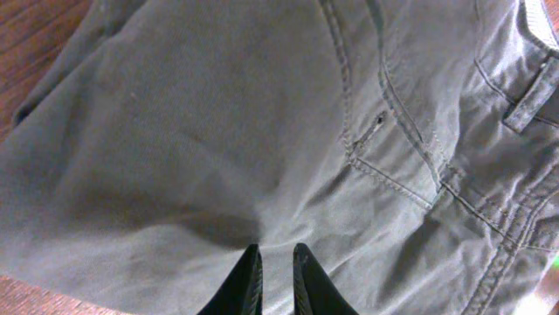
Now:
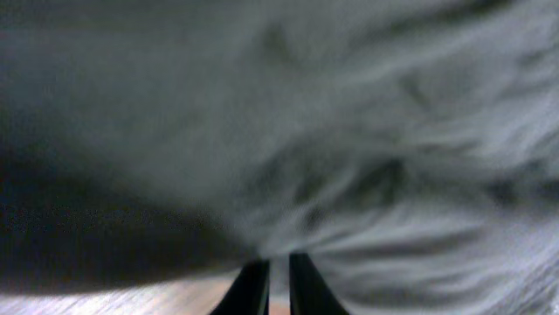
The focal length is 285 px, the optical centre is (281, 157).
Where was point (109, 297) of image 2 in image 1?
out of view
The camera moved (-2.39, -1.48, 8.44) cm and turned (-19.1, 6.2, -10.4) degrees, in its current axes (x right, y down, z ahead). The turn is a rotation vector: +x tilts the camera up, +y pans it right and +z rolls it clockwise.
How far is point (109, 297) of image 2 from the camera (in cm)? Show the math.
In image 1: out of view, so can't triangulate
Estimated depth ≈ 8.1 cm
